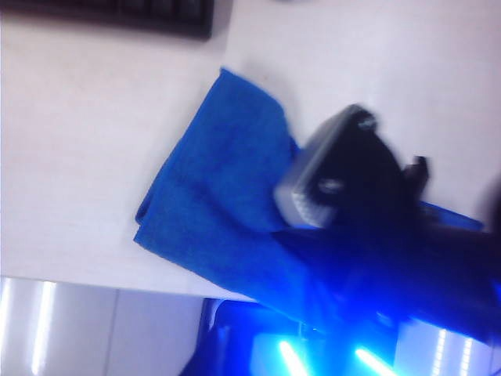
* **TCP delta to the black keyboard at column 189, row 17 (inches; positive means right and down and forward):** [-1.7, -2.5, +8.7]
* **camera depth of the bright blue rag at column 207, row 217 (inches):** 10.7
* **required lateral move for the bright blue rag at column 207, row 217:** left
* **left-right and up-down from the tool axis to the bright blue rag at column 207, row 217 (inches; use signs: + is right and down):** [-1.2, +2.8]
